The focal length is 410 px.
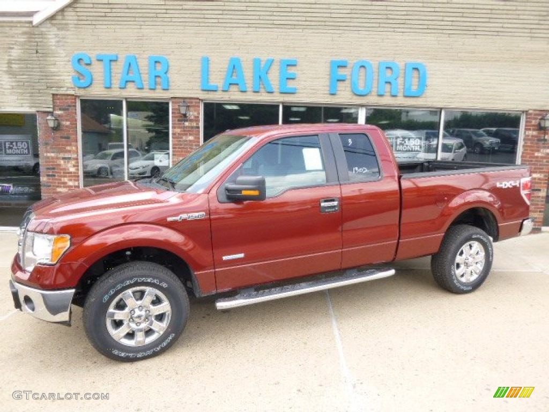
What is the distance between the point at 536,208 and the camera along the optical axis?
807 cm

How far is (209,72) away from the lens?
7586 mm

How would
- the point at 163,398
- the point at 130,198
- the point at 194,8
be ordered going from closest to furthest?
1. the point at 163,398
2. the point at 130,198
3. the point at 194,8

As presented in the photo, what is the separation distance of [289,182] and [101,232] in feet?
5.48

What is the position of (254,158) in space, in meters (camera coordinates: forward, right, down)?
(3.71, -0.18, -0.43)

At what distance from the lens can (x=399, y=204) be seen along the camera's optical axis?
4160mm

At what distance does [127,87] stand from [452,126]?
6.34 m

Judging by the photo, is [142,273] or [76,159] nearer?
[142,273]

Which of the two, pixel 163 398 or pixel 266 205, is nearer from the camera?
pixel 163 398

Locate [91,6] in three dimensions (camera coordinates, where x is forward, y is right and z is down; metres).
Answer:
(7.44, -3.35, -3.66)

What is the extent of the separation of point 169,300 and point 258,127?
76.6 inches

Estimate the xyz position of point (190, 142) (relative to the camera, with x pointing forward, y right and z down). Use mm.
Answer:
(7809, -1615, -1213)

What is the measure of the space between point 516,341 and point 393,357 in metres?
1.20

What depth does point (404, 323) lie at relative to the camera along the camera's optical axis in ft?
13.1

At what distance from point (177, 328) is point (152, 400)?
648 millimetres

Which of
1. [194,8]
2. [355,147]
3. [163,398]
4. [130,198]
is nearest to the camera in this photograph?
[163,398]

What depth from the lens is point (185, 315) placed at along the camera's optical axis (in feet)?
11.2

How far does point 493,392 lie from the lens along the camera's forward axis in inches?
115

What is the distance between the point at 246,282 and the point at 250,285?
0.18ft

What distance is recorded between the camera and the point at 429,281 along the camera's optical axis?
5.17 meters

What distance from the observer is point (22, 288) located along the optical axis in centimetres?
316

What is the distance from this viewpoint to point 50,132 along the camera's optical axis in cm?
775

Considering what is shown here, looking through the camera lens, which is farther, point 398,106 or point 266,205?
point 398,106
